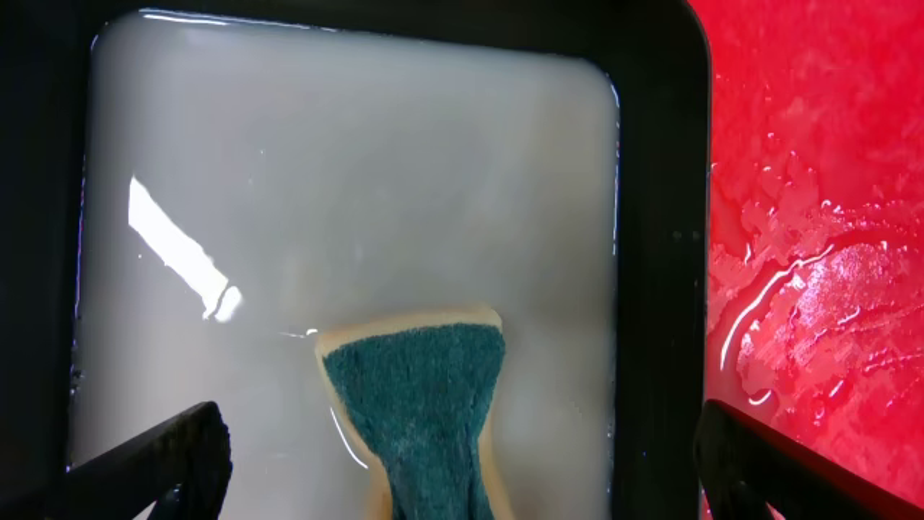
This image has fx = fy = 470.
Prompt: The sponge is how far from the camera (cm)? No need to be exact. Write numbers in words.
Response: Thirteen centimetres

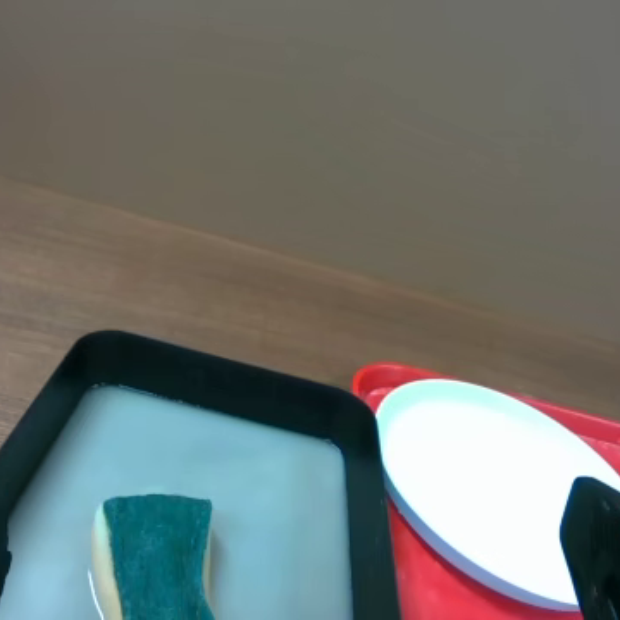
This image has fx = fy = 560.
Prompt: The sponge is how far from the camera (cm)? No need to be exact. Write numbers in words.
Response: Twenty-four centimetres

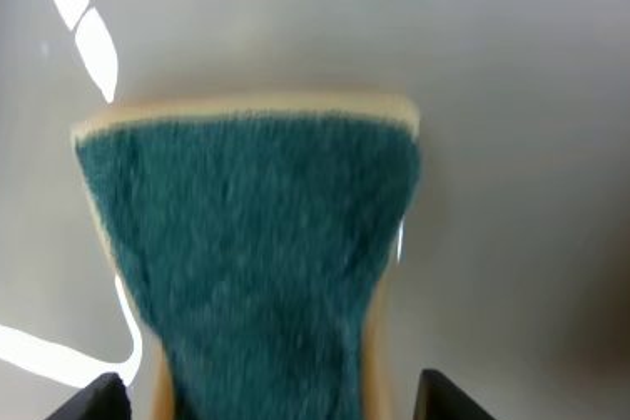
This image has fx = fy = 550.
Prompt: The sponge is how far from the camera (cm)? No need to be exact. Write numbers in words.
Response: Eight centimetres

